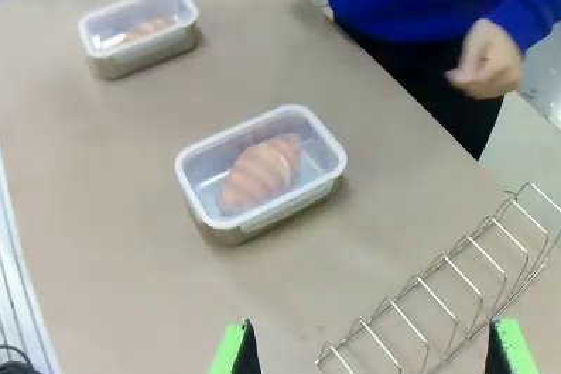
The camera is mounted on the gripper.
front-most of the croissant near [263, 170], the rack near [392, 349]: rack
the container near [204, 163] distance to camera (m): 0.64
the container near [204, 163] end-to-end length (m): 0.20
